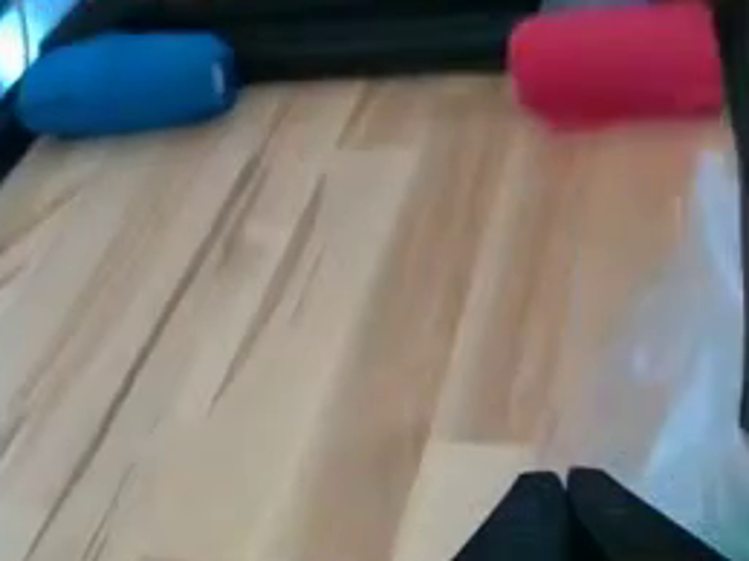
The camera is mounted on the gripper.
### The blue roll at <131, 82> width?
4.9 cm

